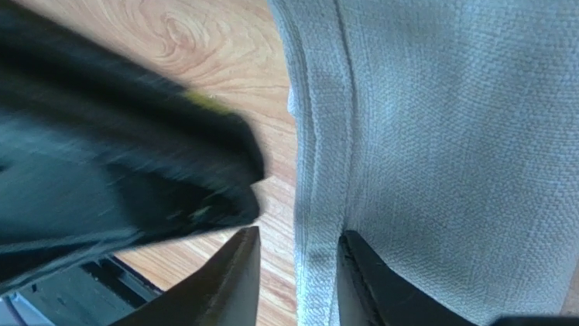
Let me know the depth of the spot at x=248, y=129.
8.3 centimetres
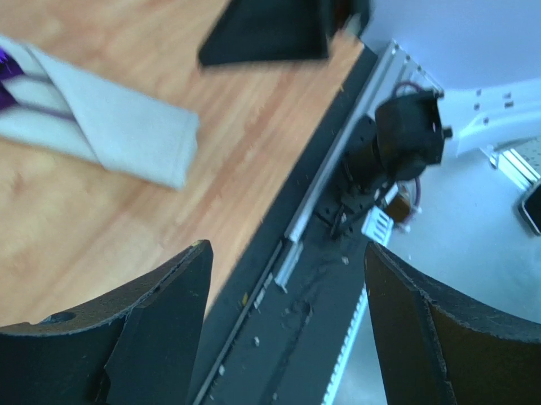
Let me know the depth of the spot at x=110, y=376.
6.7 centimetres
